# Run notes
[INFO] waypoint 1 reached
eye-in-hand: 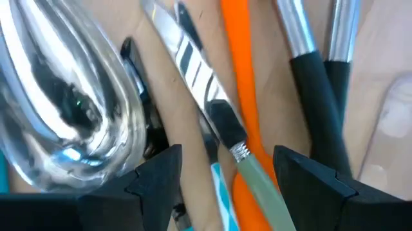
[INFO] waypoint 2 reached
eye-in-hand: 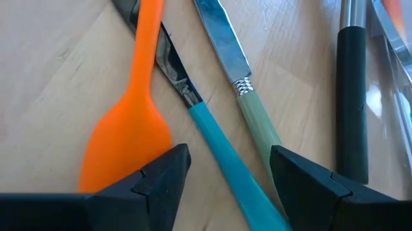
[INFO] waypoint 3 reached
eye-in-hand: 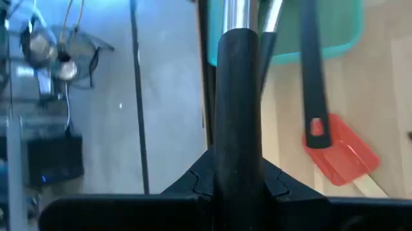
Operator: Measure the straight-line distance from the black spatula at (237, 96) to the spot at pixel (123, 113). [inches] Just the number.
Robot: 78.2
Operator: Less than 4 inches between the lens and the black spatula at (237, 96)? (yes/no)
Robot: yes
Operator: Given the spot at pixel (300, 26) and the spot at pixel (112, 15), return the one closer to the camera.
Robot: spot at pixel (300, 26)
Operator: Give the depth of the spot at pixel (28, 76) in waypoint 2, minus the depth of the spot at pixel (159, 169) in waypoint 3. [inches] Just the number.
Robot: -60.8
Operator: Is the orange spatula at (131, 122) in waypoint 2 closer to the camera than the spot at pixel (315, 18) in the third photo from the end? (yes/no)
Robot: yes
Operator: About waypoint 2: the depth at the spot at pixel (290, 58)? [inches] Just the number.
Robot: 4.9
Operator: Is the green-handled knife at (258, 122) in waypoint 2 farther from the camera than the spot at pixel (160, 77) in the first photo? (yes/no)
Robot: no
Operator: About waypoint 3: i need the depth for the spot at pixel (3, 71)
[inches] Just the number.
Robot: 98.0
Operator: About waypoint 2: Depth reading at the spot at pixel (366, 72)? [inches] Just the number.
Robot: 5.3
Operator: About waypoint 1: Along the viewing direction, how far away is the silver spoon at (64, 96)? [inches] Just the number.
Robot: 4.6
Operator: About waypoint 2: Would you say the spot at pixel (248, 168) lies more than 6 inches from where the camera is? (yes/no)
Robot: no
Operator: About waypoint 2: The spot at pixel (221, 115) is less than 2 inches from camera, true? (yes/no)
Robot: no
